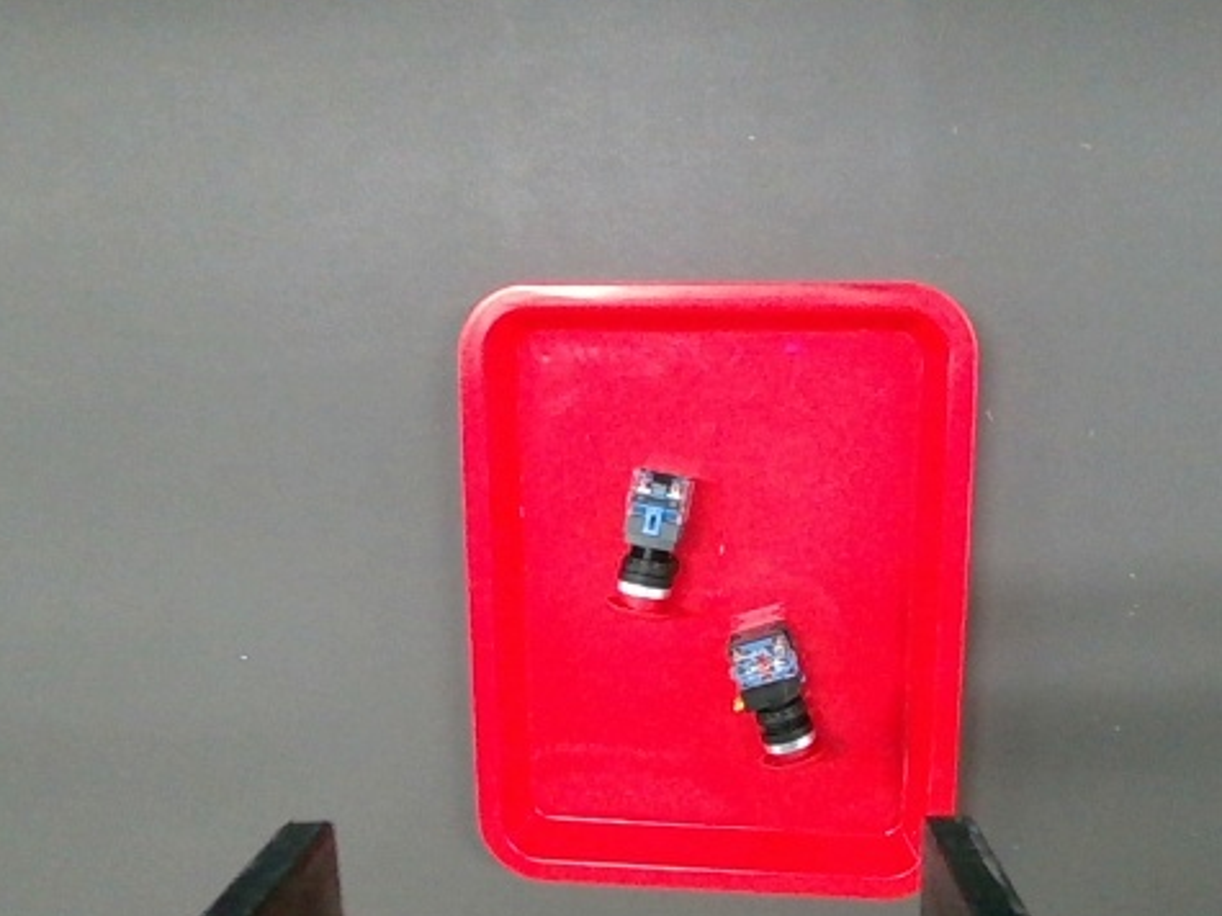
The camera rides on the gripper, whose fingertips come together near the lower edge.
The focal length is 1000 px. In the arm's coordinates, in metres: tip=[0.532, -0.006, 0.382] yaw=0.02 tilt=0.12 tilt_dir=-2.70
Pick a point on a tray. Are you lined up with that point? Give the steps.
Tray: at (811, 405)
Where the gripper would land: (760, 521)
Offset right in the picture ≈ 0.028 m
Offset up in the picture ≈ 0.063 m
Picture right, in the arm's axes = (cos(yaw), sin(yaw)) = (cos(0.02), sin(0.02)) = (1.000, 0.020)
Picture up, in the arm's axes = (-sin(yaw), cos(yaw)) = (-0.020, 1.000)
Move = offset right × picture right + offset up × picture up = 0.028 × (1.000, 0.020) + 0.063 × (-0.020, 1.000) = (0.027, 0.064) m
New position = tip + move = (0.532, -0.006) + (0.027, 0.064) = (0.559, 0.058) m
Length of the move = √(0.027² + 0.064²) = 0.069 m
Lined up (within 0.02 m)? 0.069 ≥ 0.02, so no
